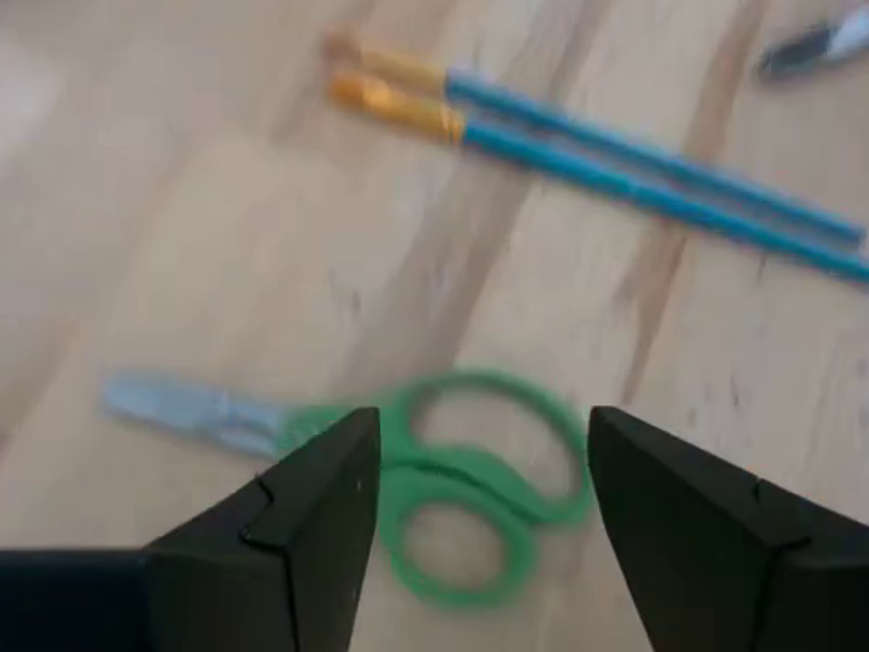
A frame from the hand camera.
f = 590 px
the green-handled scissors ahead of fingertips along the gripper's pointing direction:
2.5 centimeters.
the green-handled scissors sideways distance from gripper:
Left by 0.4 centimeters.
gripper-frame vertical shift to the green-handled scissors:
Down by 2.7 centimeters.
